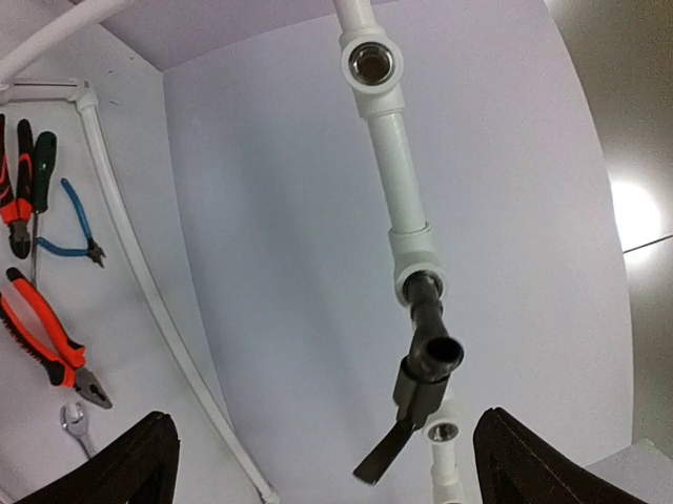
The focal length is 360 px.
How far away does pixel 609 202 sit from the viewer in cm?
62.5

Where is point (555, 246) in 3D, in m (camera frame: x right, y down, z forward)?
(0.462, -0.013, 0.639)

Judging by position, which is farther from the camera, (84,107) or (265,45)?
(265,45)

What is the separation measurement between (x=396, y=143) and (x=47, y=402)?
1.356 ft

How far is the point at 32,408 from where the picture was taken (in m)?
0.251

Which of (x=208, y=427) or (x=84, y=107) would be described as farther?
(x=208, y=427)

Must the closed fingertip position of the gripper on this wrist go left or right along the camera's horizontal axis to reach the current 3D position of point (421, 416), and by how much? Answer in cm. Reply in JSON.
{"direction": "right", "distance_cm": 5.3}

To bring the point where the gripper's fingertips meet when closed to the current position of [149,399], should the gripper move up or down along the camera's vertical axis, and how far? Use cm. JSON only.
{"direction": "down", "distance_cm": 16.1}

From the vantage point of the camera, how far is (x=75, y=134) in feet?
1.308

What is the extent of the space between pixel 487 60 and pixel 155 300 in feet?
2.570

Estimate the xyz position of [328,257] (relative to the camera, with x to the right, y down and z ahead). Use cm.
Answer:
(-0.1, 1.0, 67.9)

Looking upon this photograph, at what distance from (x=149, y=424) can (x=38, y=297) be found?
0.321m

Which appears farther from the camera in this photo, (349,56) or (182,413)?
(182,413)

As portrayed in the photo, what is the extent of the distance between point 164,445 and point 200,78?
784mm

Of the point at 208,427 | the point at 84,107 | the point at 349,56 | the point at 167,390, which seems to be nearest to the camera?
the point at 349,56

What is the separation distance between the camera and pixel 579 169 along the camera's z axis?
630 mm

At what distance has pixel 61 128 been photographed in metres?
0.370

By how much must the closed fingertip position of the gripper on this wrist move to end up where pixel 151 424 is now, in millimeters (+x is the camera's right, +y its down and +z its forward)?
(-48, -5, -10)

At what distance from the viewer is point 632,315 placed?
0.642 m

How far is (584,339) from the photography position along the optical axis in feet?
2.082

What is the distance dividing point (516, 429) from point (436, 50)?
75.8 cm

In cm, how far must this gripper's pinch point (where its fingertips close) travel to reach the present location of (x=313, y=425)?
67.4

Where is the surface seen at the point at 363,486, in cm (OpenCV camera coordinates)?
(7.6, 52.1, 68.7)

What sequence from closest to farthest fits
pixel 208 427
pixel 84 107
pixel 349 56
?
pixel 349 56
pixel 84 107
pixel 208 427

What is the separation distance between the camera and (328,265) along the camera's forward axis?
2.230ft

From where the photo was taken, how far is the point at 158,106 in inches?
26.02

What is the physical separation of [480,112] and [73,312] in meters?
0.760
